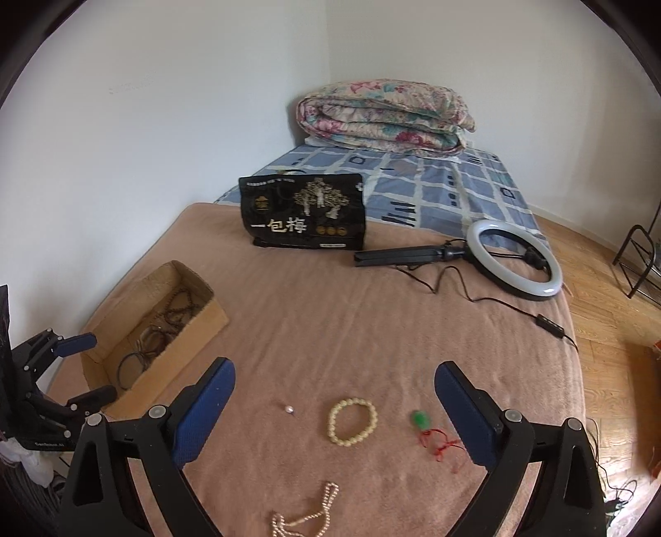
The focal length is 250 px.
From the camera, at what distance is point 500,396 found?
26.8 cm

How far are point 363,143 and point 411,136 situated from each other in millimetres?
208

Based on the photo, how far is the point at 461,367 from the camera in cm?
30.8

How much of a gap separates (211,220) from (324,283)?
38.2 cm

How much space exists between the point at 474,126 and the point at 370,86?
444 mm

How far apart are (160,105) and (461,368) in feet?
2.797

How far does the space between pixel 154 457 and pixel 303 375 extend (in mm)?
281

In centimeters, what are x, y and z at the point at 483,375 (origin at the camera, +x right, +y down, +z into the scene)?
(21.1, 12.3, 29.4)

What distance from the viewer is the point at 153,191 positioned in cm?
50.7

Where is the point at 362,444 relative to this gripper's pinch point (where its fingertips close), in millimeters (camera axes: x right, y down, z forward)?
(34, 143, 121)

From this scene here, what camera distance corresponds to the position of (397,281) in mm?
425

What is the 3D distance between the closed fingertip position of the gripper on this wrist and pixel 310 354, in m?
0.219

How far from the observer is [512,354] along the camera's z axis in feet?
1.013

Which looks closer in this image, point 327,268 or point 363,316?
point 363,316

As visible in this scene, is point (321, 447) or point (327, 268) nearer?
point (321, 447)

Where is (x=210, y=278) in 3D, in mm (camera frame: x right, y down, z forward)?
(-234, -17, 451)

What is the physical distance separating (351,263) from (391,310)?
0.123 metres

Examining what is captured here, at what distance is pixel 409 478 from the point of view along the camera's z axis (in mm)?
217

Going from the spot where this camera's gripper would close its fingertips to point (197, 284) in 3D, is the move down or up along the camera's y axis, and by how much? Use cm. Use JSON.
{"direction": "up", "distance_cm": 4.1}

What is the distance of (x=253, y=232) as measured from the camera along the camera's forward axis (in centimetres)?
48.5

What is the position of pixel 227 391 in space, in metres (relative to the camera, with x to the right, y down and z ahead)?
(-0.047, 0.047, 0.100)

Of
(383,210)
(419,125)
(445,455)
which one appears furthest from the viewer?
(419,125)

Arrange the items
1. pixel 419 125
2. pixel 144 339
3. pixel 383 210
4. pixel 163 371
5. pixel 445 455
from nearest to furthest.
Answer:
pixel 445 455 < pixel 163 371 < pixel 144 339 < pixel 383 210 < pixel 419 125

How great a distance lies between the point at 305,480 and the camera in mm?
223

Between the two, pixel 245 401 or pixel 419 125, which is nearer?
pixel 245 401

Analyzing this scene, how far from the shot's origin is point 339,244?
471 millimetres

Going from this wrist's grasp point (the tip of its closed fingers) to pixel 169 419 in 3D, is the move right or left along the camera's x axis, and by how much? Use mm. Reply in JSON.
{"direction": "left", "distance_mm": 55}
